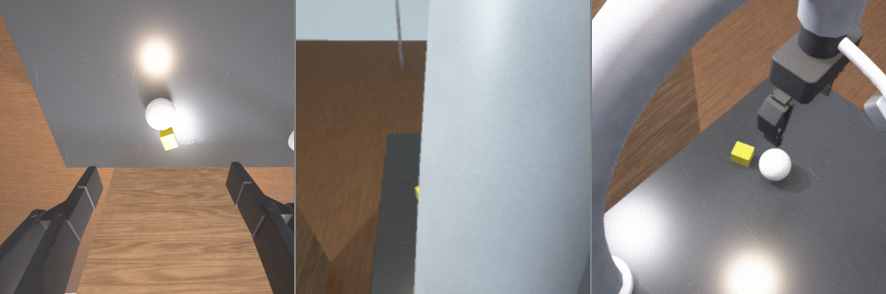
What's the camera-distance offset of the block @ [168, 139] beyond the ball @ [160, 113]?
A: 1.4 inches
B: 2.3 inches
B

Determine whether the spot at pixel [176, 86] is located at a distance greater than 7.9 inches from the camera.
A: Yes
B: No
A

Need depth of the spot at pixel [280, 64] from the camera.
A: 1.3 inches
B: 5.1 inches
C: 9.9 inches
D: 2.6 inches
C

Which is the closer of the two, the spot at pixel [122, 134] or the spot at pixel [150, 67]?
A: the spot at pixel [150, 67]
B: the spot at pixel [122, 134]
A

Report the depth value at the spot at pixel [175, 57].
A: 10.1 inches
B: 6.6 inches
A

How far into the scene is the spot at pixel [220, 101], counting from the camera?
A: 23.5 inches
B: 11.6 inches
B

